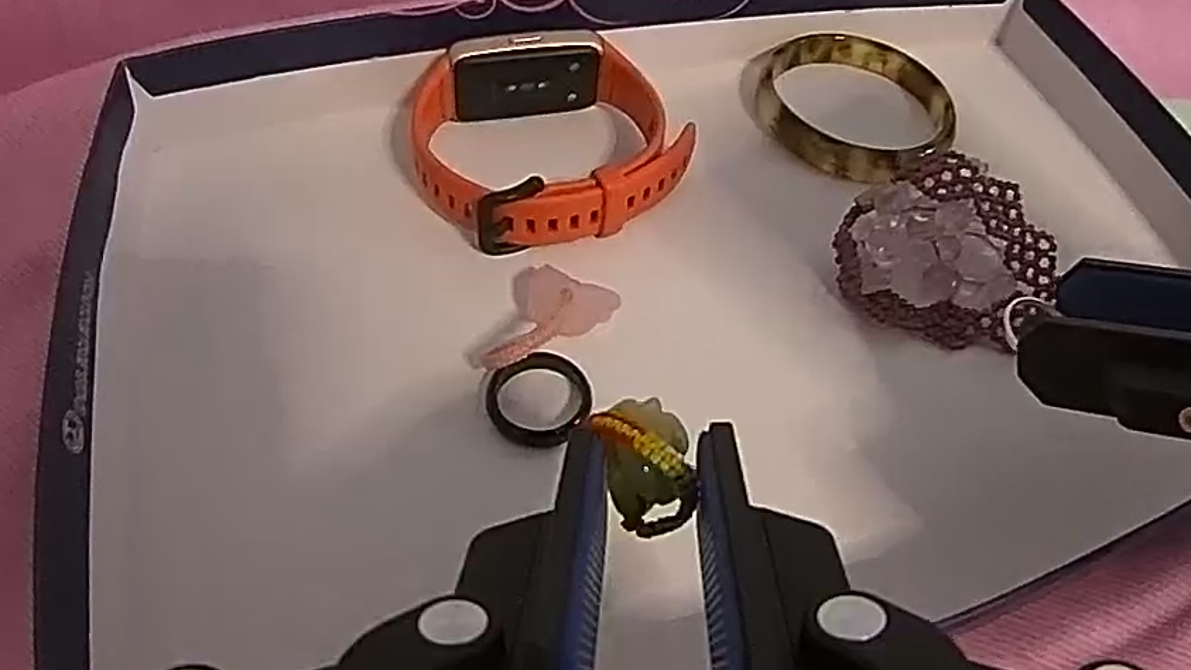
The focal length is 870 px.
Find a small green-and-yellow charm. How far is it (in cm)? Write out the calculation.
Pixel: (643, 453)
Edges: (630, 399), (668, 531)
Span in the image = sqrt((668 - 630)^2 + (531 - 399)^2) = 137 px
Actual span: about 2.0 cm
Depth = focal length * actual span / span in the image = 870 * 2.0 / 137 = 12.7 cm
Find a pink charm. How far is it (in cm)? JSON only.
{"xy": [551, 311], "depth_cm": 19.1}
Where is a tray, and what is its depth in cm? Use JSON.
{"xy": [69, 311], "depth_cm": 15.1}
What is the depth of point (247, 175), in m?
0.213
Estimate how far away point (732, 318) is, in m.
0.200
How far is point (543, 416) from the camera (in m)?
0.177
